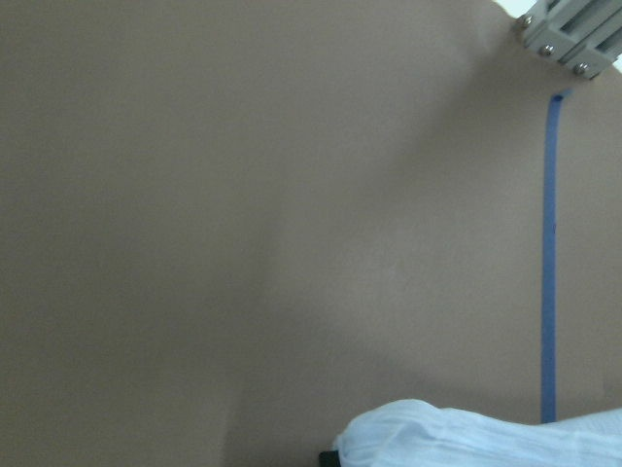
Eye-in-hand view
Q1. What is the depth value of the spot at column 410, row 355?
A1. Somewhere near 23.7 centimeters.

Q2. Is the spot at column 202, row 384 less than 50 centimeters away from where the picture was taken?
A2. yes

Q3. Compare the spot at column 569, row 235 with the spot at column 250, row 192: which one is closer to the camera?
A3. I'd say the spot at column 250, row 192.

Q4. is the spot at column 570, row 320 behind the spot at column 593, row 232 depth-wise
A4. no

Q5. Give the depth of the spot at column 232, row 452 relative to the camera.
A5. Around 18.5 centimeters.

